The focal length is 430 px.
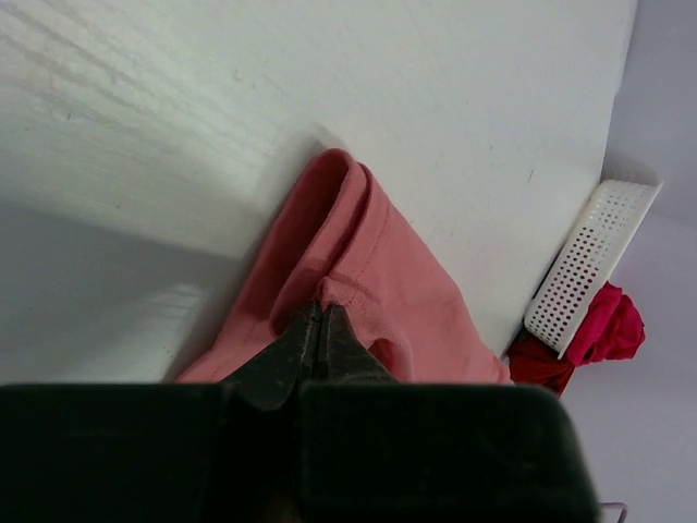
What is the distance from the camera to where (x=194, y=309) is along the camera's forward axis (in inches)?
5.42

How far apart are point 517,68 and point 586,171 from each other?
0.418m

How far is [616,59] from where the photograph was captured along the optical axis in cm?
43.6

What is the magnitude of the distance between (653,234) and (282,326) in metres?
0.986

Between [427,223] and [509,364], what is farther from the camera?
[509,364]

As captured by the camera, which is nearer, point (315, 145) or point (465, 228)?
point (315, 145)

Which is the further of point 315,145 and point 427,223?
point 427,223

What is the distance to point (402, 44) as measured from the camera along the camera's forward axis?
0.518 ft

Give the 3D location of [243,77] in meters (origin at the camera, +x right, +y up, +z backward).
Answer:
(-0.026, 0.050, -0.113)

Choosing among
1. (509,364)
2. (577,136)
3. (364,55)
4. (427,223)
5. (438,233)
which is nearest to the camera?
(364,55)

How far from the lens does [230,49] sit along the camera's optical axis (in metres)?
0.106

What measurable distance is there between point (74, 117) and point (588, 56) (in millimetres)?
398

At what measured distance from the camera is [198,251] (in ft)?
0.420

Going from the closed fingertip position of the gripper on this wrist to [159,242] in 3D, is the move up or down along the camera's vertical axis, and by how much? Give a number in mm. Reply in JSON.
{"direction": "up", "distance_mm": 23}

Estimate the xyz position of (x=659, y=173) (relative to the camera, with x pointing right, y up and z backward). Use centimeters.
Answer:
(53.9, 15.5, -71.3)

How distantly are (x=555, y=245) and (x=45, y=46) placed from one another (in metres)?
0.737

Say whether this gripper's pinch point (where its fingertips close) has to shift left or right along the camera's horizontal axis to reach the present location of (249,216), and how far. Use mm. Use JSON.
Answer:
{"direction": "left", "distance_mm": 24}

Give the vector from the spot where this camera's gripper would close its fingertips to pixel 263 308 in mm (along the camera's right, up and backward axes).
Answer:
(-22, 1, -5)

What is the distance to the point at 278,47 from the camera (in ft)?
0.385

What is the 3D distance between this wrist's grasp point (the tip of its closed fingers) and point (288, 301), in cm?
1.4

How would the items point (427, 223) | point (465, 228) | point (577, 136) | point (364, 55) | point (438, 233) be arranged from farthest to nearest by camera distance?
point (577, 136), point (465, 228), point (438, 233), point (427, 223), point (364, 55)

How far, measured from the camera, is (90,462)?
31mm

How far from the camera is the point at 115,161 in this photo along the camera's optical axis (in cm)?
9.8

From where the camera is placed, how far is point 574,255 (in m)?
0.732

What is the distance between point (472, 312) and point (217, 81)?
0.388 m

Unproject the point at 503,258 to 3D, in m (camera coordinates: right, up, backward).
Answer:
(0.170, 0.007, -0.445)

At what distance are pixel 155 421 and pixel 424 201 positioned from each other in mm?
214
